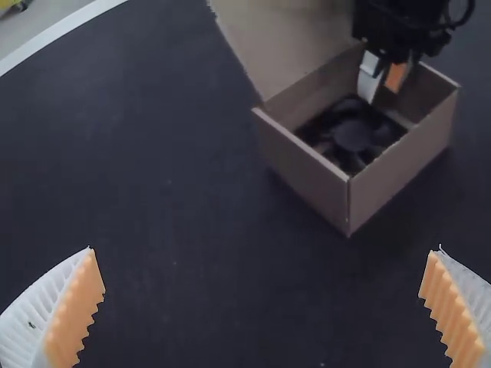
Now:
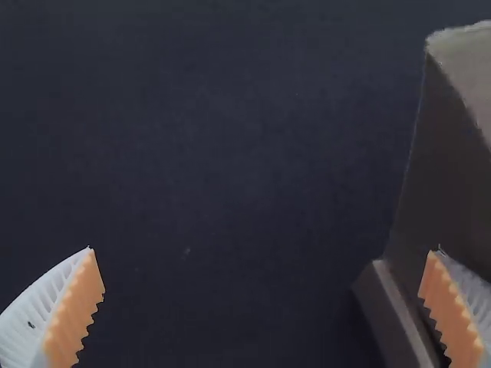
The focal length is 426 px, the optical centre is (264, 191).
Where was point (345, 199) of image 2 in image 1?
[253, 128]
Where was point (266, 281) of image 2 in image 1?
[217, 177]
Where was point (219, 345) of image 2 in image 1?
[198, 217]
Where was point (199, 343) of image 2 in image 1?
[186, 221]
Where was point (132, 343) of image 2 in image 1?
[145, 237]
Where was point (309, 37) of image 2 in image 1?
[215, 64]
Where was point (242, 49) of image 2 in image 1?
[176, 82]
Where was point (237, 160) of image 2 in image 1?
[187, 131]
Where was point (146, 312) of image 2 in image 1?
[150, 218]
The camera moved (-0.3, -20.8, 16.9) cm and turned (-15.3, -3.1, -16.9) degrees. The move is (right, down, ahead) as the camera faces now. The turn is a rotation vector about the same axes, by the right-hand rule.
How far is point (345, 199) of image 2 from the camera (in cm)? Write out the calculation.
Same point in image 1: (253, 128)
Lens distortion: small
Without the rotation = (253, 128) rotated by (15.3, 3.1, 16.9) degrees = (314, 8)
Shift in y = 8 - 199 = -191 px
Pixels from centre = 8 - 191 = -183 px
Depth = (focal length · move down - pixels from centre · move ahead) / shift = (426 · (-20.8) - (-183) · 16.9) / (-191) = (-8860.8 - (-3092.7)) / (-191) = -5768.1 / (-191) = 30.2 cm
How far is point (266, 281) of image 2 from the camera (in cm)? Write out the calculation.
Same point in image 1: (217, 177)
Lens distortion: small
Without the rotation = (217, 177) rotated by (15.3, 3.1, 16.9) degrees = (262, 51)
Shift in y = 51 - 281 = -230 px
Pixels from centre = 51 - 191 = -140 px
Depth = (focal length · move down - pixels from centre · move ahead) / shift = (426 · (-20.8) - (-140) · 16.9) / (-230) = (-8860.8 - (-2366)) / (-230) = -6494.8 / (-230) = 28.2 cm
